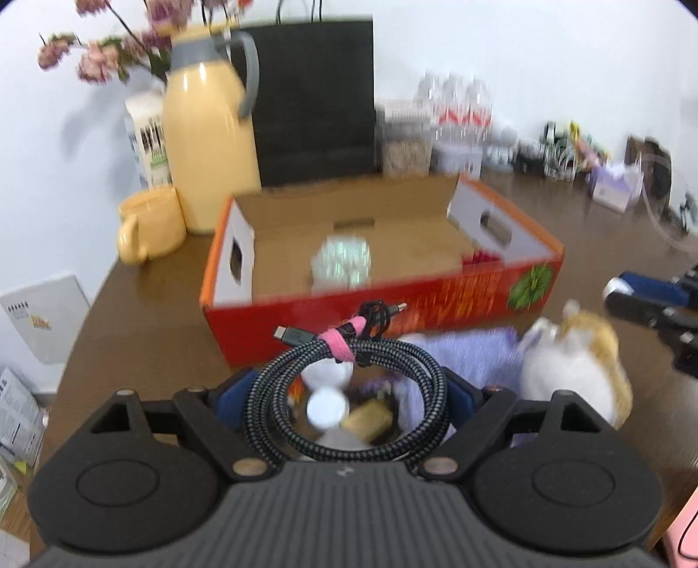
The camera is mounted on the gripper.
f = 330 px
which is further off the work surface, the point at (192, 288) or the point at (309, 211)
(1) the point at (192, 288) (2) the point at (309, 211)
(2) the point at (309, 211)
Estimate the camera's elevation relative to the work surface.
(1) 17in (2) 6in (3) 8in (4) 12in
(3) 8in
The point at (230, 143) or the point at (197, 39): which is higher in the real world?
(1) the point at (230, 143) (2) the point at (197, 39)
(2) the point at (197, 39)
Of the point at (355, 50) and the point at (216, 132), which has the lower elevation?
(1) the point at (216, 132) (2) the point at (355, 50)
(1) the point at (216, 132)
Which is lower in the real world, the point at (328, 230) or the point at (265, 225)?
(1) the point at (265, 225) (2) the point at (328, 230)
(2) the point at (328, 230)
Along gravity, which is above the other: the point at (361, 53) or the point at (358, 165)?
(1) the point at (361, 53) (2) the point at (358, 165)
(1) the point at (361, 53)
